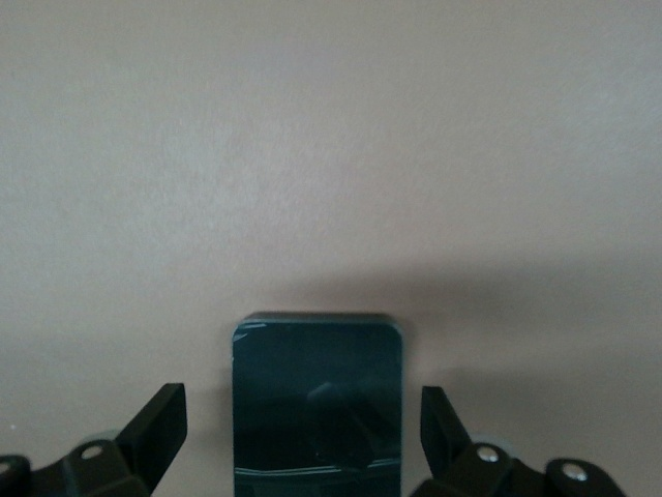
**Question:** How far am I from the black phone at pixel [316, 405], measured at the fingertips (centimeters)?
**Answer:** 0.8cm

